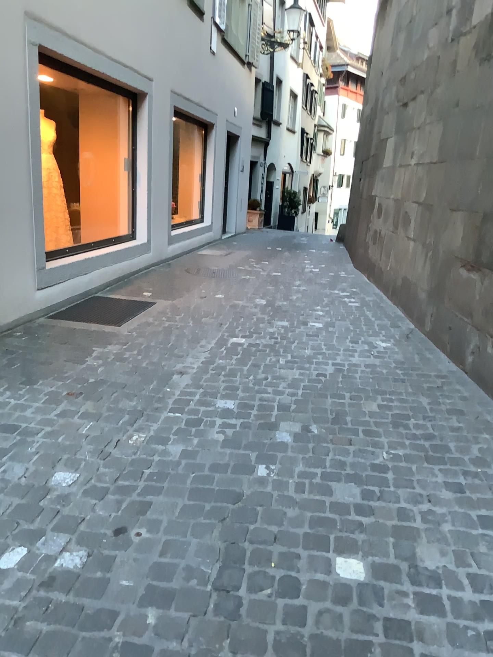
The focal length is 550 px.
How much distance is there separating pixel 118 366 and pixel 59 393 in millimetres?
508

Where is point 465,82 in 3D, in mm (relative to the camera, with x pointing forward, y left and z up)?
(4102, -1648, 1798)

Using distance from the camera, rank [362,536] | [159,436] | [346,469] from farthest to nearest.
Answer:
[159,436] → [346,469] → [362,536]

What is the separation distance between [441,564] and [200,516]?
33.4 inches

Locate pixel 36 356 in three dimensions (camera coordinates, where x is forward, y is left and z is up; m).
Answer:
(3.53, 1.36, -0.23)

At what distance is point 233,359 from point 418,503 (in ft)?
5.91

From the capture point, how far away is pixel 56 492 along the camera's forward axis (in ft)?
7.02

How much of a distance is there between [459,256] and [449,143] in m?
0.99

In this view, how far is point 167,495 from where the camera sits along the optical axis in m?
2.15

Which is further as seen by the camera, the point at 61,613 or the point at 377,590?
the point at 377,590

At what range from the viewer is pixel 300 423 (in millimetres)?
2793

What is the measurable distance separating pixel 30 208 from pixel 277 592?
3.38m

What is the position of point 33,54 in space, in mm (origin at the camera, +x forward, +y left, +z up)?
(4035, 1568, 1978)

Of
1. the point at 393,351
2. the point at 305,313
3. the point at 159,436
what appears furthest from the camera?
the point at 305,313

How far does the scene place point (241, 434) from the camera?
2678mm

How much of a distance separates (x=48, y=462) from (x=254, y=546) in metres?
1.01

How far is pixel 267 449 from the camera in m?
2.53

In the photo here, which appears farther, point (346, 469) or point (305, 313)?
point (305, 313)

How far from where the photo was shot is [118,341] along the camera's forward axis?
3.95 m

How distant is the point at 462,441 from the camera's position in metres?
2.61

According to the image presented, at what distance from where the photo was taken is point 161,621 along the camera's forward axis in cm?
155

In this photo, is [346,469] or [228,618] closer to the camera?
[228,618]

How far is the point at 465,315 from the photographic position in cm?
370
